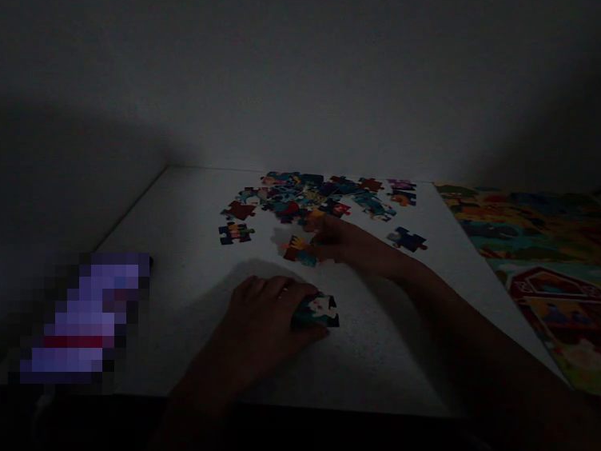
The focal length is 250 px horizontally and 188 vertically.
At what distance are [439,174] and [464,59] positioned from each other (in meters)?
0.34

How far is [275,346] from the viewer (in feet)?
0.81

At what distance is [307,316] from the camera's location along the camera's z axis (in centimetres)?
30.2

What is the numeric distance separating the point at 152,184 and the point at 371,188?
43.5 cm

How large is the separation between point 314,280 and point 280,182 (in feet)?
0.85

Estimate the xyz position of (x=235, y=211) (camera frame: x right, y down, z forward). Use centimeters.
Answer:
(-11.4, -3.4, 42.4)

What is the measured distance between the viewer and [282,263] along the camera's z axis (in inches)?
13.94

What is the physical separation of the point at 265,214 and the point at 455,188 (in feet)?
1.34

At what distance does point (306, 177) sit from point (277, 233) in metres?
0.19

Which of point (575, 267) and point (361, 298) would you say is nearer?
point (361, 298)

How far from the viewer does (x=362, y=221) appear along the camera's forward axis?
434 mm

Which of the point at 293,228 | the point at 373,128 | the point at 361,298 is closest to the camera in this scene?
the point at 361,298

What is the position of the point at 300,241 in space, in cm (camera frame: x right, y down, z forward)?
(-0.2, 2.8, 34.9)

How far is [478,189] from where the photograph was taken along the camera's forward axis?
1.790ft

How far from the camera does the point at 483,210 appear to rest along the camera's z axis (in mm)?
489

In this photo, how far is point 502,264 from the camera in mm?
402

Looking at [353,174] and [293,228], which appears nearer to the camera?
[293,228]

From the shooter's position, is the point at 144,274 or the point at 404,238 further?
the point at 404,238

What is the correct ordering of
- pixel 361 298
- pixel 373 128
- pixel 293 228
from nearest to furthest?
1. pixel 361 298
2. pixel 293 228
3. pixel 373 128

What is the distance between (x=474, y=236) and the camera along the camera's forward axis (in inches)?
17.29

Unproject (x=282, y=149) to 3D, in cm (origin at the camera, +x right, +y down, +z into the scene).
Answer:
(-3.9, -21.9, 52.1)

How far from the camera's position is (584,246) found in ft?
1.49

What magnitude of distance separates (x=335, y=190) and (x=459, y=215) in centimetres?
23.0
